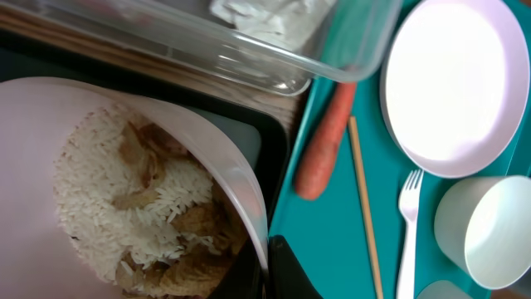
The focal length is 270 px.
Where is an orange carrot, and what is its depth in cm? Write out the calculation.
Location: (318, 163)
Edges: (314, 134), (338, 144)
Size in the image = √((338 - 314)² + (144 - 134)²) = 26 px
True size ≈ 2.3 cm
Depth = focal length · true size / size in the image = 270 · 2.3 / 26 = 23.9 cm
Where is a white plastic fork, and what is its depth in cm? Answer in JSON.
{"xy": [410, 193], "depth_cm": 29.0}
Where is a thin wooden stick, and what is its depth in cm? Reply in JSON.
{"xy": [353, 127], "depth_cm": 26.2}
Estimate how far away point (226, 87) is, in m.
0.227
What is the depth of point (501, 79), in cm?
29.2
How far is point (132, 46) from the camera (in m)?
0.200
